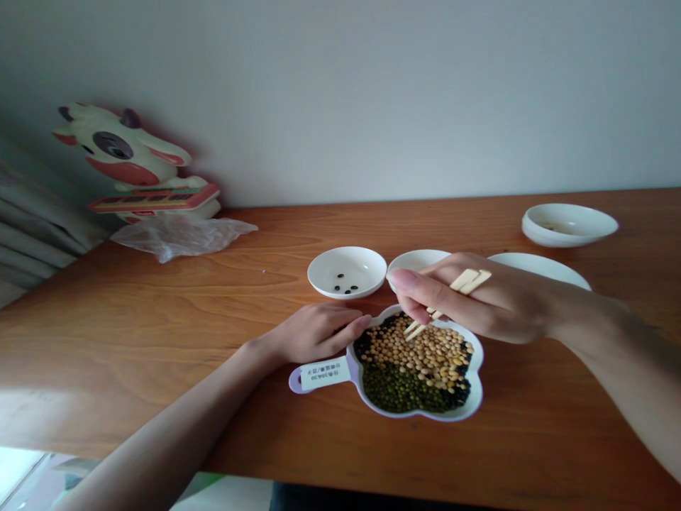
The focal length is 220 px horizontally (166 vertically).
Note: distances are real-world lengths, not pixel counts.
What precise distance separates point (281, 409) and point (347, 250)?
0.868 feet

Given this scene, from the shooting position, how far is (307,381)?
0.225 metres

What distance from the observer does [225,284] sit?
1.352 feet

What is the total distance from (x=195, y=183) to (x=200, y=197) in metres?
0.057

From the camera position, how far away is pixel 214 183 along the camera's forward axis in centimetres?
54.9

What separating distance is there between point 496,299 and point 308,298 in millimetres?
280

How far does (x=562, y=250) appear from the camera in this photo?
35.6 cm

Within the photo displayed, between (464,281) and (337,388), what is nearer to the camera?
(464,281)

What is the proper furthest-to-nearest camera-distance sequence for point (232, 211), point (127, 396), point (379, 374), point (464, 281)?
1. point (232, 211)
2. point (127, 396)
3. point (379, 374)
4. point (464, 281)

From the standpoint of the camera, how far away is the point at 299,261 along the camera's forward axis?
1.411ft

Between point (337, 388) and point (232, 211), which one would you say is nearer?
point (337, 388)

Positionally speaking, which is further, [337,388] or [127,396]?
[127,396]

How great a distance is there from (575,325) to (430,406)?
6.78 inches

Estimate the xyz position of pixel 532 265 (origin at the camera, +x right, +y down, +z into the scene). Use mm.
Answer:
(250, 18, 273)

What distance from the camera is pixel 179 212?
52.8 cm

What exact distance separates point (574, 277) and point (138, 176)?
0.809 metres

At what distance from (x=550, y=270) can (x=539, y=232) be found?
0.128m

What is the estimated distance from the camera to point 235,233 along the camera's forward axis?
0.494m

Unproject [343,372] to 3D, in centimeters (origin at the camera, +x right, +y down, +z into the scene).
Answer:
(0.3, 16.1, 22.8)

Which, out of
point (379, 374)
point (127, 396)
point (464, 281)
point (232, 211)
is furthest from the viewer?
point (232, 211)

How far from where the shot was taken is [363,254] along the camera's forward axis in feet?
1.093

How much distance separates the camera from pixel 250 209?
2.040 ft

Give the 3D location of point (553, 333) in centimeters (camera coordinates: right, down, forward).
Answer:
(13.0, 6.3, 12.7)
